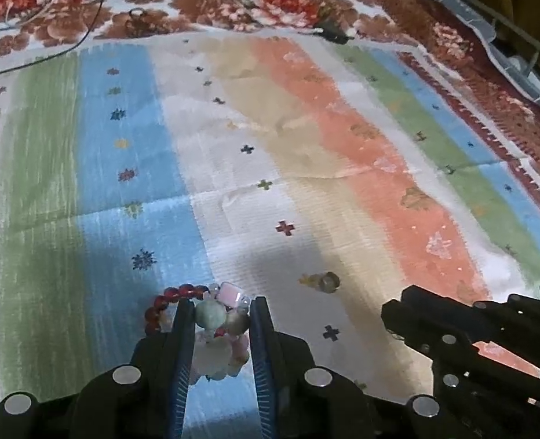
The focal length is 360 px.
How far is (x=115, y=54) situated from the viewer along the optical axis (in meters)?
0.522

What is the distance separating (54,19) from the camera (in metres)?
0.561

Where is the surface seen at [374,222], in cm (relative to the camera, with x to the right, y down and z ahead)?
(11.8, 0.3, 39.3)

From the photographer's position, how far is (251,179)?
1.285 feet

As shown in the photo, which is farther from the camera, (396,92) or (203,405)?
(396,92)

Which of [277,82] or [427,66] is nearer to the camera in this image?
[277,82]

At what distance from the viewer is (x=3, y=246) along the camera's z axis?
27.2 cm

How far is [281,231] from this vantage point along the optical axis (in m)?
0.355

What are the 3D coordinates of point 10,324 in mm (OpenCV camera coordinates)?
(-214, 89, 231)

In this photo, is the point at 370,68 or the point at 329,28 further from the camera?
the point at 329,28

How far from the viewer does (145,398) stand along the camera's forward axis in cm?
7.0

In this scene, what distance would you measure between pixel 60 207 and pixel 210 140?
19.5cm

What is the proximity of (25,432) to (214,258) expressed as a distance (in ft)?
0.902

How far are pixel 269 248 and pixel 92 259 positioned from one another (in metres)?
0.167

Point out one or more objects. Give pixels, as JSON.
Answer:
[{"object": "pastel stone bracelet", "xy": [218, 334]}, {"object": "wire rack", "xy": [528, 62]}]

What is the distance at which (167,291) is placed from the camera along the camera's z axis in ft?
0.958

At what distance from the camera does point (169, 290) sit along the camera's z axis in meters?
0.293

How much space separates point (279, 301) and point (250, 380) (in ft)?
0.252
